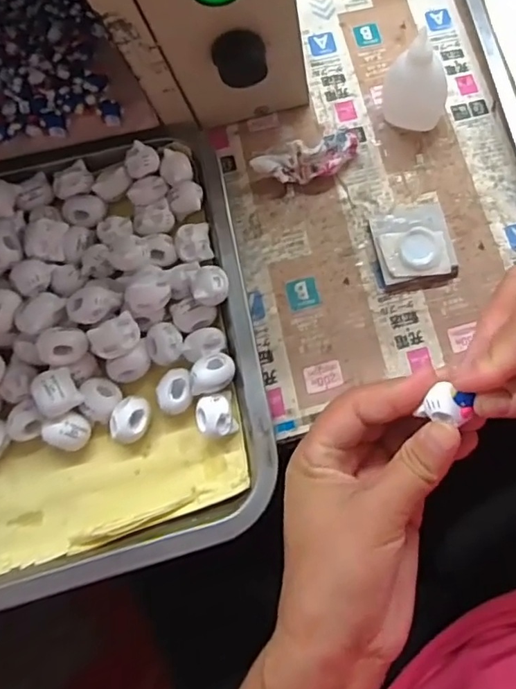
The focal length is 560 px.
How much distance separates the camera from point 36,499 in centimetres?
38.1

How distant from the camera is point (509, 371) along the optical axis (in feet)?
0.758

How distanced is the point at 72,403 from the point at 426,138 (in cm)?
28.5

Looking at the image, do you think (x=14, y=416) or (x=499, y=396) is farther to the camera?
(x=14, y=416)

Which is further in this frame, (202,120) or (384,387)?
(202,120)

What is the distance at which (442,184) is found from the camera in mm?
366

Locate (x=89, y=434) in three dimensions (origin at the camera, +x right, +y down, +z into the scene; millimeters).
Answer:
(-92, 46, 372)

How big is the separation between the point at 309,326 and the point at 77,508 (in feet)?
0.548

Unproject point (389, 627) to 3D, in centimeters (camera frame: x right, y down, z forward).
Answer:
(6.2, 12.0, 26.6)

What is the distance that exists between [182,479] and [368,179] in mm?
224

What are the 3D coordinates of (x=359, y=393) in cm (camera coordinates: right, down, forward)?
(5.2, 2.2, 27.7)

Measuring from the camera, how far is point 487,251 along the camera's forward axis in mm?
354

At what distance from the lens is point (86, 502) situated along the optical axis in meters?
0.377

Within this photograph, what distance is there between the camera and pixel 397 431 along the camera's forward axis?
0.303 m

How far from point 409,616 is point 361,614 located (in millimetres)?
36

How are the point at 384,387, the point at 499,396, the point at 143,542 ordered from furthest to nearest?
1. the point at 143,542
2. the point at 384,387
3. the point at 499,396

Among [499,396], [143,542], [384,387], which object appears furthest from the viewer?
[143,542]

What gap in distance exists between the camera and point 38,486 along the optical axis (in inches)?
15.00

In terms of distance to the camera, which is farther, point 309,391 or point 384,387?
point 309,391

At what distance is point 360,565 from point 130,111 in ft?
1.046

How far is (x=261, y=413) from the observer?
345mm

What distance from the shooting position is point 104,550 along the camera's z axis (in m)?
0.355

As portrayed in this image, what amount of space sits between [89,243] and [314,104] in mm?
183
